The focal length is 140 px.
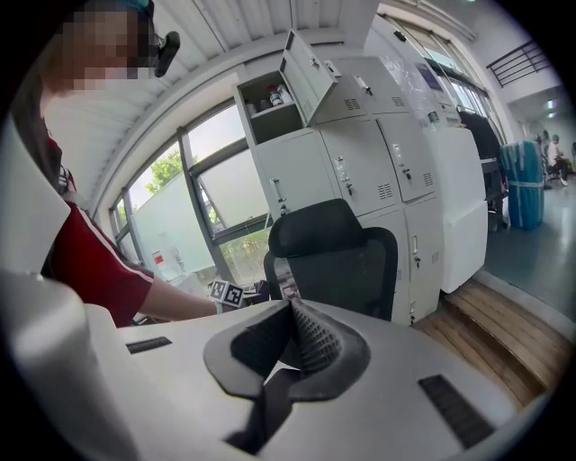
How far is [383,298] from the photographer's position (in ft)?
1.173

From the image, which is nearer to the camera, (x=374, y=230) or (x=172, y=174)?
(x=374, y=230)

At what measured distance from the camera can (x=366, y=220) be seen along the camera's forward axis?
1.880 feet

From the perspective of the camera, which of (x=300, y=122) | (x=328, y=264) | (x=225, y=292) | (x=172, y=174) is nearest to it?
(x=225, y=292)

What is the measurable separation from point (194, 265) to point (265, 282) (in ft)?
5.139

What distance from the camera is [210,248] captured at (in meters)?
1.435

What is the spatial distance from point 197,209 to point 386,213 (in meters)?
1.719

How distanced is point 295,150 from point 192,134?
5.804 feet

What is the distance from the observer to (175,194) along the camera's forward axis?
1.435 metres

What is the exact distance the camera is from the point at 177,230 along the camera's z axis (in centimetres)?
151.3

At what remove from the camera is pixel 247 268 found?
1.548m

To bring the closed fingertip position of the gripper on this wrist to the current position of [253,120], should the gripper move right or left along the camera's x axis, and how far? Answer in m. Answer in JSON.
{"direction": "left", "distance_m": 0.183}

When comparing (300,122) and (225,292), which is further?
(300,122)

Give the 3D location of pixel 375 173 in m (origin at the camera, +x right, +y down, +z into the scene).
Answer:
(0.394, -0.271, 0.529)

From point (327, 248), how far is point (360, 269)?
0.132 m

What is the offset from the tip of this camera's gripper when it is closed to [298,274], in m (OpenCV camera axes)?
(0.044, 0.112, 0.423)

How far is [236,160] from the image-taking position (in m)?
1.345

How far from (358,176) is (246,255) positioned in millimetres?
1358

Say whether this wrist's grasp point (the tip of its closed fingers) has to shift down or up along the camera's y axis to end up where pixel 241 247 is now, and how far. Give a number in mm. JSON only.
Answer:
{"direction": "down", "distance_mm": 109}

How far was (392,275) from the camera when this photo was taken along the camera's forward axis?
1.153 ft

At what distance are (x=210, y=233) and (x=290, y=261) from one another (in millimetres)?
1283

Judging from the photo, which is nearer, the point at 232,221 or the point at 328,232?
the point at 328,232

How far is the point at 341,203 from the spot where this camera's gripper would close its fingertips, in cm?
38.7

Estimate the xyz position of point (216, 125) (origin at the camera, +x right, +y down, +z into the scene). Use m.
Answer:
(-0.880, -1.303, 1.284)

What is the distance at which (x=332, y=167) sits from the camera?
1.788 ft

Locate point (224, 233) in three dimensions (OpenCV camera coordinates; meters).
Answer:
(-0.712, 0.008, 1.422)

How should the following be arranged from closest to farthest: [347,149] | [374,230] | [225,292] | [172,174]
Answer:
1. [225,292]
2. [374,230]
3. [347,149]
4. [172,174]
